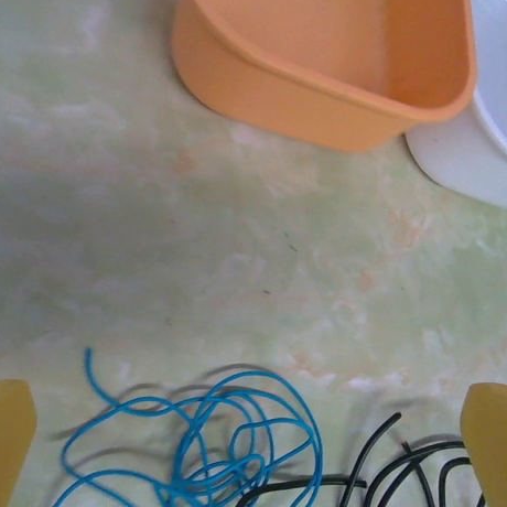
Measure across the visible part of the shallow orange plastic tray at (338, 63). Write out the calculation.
Real size ~ 15.7 cm
Edges: (175, 64), (474, 64)
Size in the image = 474 - 175 = 299 px
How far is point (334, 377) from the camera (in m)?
0.225
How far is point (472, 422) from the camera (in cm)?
9.1
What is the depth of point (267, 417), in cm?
20.5
